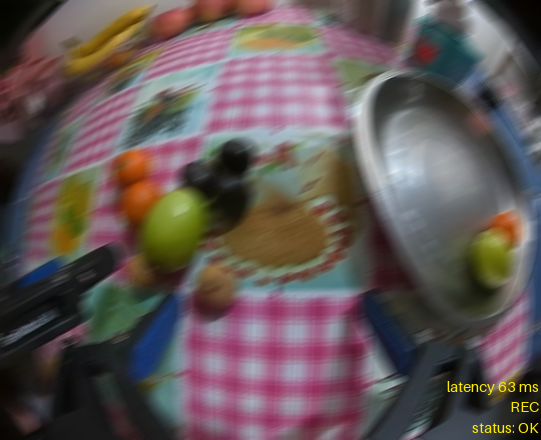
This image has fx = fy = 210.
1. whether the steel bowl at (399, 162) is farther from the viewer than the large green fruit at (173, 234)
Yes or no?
yes
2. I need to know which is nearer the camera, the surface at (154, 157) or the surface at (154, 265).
the surface at (154, 265)
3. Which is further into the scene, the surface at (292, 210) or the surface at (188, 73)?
the surface at (188, 73)
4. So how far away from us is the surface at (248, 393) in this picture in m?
0.102 metres
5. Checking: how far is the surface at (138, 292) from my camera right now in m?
0.130 metres
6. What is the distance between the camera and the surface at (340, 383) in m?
0.099 metres
